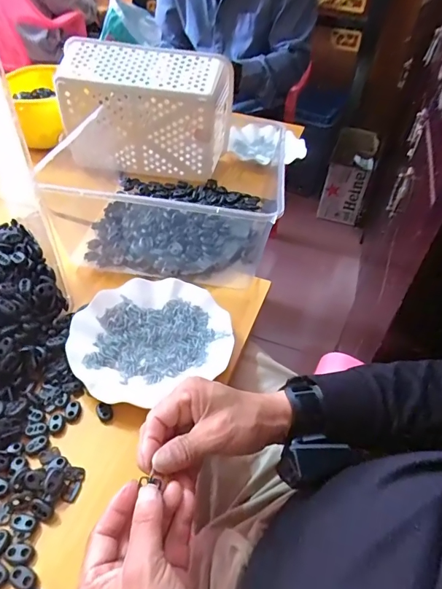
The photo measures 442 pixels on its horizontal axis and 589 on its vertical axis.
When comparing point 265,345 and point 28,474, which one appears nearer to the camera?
point 28,474

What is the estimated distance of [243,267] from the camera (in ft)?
1.970

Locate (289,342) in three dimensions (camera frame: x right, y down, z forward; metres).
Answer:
(0.198, 0.138, 1.184)

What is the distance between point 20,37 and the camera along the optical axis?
170.8cm

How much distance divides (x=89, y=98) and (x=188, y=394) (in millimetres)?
564

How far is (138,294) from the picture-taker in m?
0.527

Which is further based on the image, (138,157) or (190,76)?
(138,157)

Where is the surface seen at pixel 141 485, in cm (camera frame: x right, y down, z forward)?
(-6.2, 15.0, 32.0)

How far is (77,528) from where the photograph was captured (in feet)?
1.123

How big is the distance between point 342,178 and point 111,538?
1506 mm

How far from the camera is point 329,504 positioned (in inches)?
12.60

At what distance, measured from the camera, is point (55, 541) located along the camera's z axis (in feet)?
1.099

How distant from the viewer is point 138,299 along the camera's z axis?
52.6 centimetres

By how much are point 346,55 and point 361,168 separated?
39.6 centimetres

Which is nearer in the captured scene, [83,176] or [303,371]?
[83,176]

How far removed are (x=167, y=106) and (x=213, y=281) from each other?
0.330 metres

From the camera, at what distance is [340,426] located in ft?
1.245

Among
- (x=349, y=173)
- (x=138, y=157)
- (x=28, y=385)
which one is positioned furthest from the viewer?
(x=349, y=173)

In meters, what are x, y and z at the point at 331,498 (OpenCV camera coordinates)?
(0.087, 0.161, 0.322)

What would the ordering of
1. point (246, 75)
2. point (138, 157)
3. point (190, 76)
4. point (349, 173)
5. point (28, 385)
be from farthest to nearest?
point (349, 173) → point (246, 75) → point (138, 157) → point (190, 76) → point (28, 385)

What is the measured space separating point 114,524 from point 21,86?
91.9cm

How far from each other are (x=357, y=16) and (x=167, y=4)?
0.671 m

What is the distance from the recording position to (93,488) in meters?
0.366
